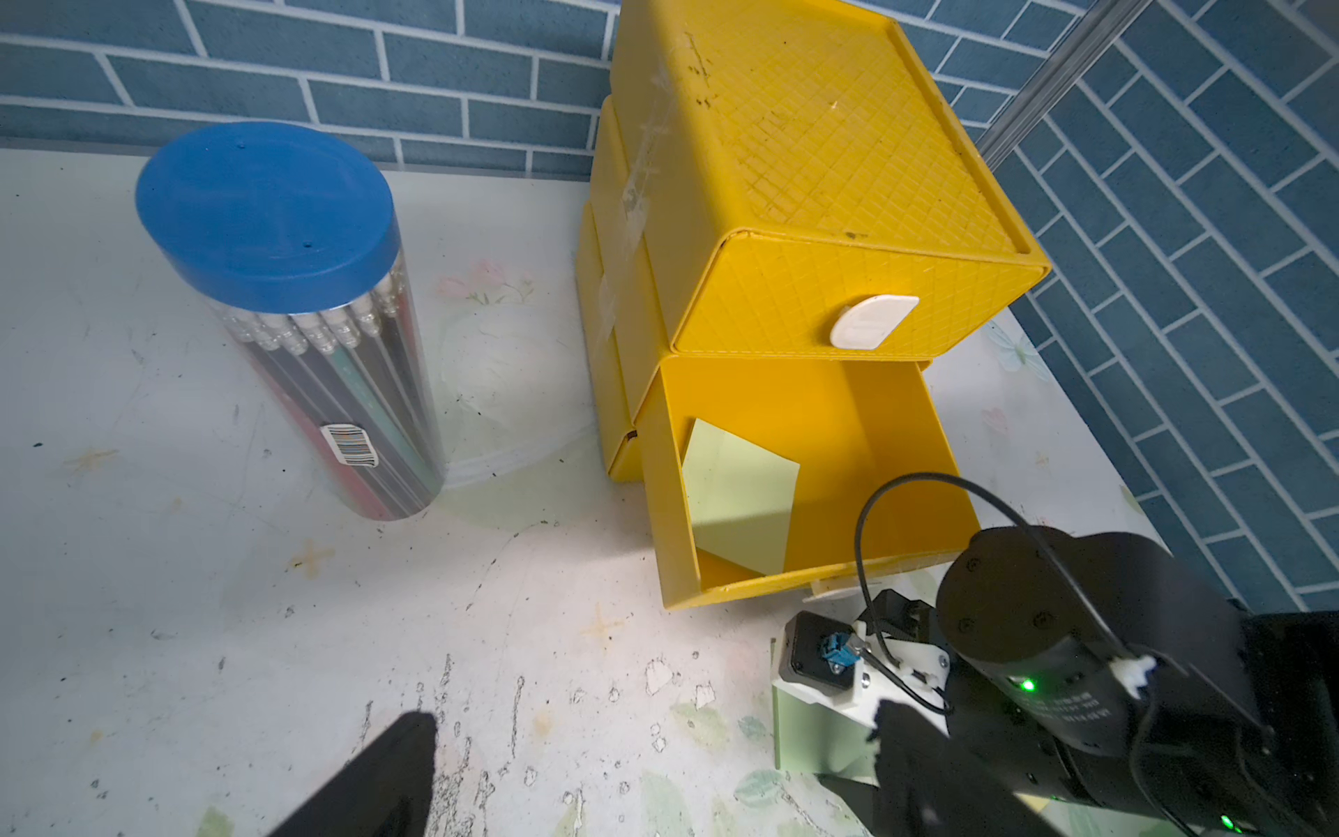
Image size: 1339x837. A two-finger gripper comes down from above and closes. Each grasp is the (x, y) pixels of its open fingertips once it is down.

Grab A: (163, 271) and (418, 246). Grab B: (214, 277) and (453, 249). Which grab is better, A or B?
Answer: A

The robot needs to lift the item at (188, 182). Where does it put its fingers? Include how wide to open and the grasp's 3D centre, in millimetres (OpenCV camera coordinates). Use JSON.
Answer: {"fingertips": [[151, 303], [431, 249]], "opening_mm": 89, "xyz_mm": [-129, -61, 174]}

